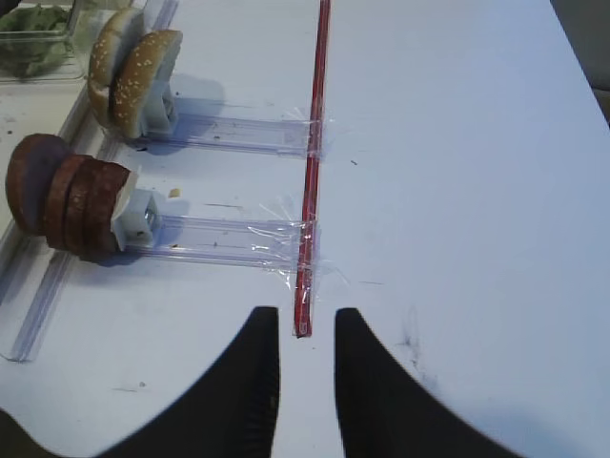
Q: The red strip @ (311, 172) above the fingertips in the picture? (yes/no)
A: Yes.
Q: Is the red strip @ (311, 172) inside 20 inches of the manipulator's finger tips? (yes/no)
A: Yes.
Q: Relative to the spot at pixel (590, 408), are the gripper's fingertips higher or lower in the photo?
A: Higher.
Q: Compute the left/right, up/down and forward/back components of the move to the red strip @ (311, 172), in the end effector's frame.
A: 0.2 inches right / 1.8 inches down / 11.0 inches forward.
